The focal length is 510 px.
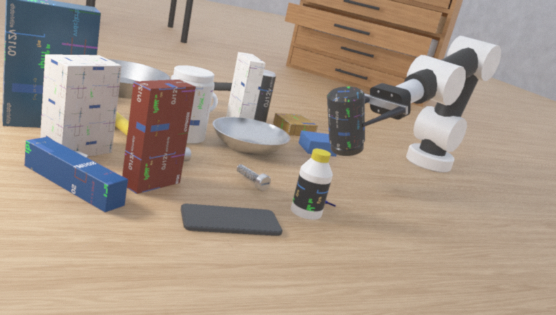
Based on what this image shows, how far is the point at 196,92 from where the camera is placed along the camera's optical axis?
100.4cm

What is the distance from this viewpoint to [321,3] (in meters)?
1.933

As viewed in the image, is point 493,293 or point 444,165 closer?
point 493,293

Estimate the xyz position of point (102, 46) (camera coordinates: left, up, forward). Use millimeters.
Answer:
(606, 384, 1757)

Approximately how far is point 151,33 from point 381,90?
1.466 meters

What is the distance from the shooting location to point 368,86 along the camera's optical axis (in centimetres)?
204.6

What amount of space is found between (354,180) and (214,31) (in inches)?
74.02

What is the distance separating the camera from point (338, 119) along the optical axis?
0.936m

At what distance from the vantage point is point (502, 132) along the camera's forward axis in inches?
73.68

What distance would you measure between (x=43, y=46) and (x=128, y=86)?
0.323m

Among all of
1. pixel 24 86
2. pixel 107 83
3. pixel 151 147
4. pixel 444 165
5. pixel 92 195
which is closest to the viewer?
pixel 92 195

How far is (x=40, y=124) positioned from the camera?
957 mm

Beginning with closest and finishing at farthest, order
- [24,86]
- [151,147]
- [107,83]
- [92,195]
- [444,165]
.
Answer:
[92,195] < [151,147] < [107,83] < [24,86] < [444,165]

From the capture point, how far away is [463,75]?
1.100 metres

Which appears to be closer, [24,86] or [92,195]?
[92,195]

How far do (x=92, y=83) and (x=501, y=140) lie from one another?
1.396m

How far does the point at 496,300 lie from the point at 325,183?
0.995ft

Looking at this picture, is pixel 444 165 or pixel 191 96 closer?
pixel 191 96

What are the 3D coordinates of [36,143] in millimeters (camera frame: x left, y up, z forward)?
(373, 22, 784)

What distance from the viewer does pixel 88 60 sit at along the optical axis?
850mm

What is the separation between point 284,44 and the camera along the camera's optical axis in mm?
2839

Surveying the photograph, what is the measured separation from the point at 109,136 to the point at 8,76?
0.675 ft

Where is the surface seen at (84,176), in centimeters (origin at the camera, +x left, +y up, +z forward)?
(27.7, -2.8, 73.0)
